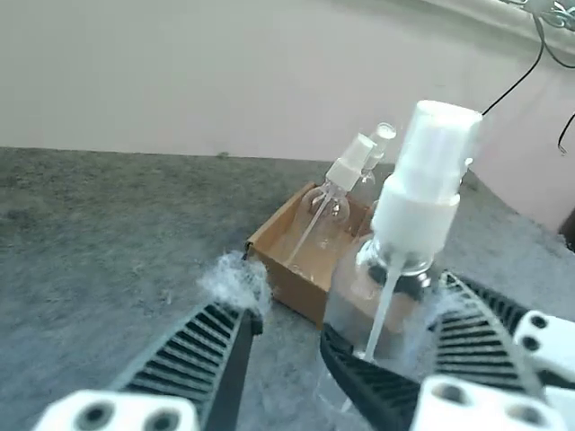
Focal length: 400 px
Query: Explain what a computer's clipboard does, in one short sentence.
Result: It temporarily stores copied or cut data so that it can be pasted elsewhere.
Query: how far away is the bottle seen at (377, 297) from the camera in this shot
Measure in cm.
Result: 13.9
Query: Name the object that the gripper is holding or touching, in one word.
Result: Bottle
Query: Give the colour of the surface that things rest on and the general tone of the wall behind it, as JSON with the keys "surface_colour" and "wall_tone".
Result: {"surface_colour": "grey", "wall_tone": "pale"}
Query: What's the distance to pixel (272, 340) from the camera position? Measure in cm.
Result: 31.1
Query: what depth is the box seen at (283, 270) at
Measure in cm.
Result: 32.9
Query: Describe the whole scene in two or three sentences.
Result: Black ridged gripper fingers with white mounts reach in from the bottom of the view, and a clear spray bottle with a white top stands upright in the foreground at the right. Behind it, an open brown cardboard box holds more clear bottles on a grey surface. A pale wall fills the background, with some dark cables at the upper right.
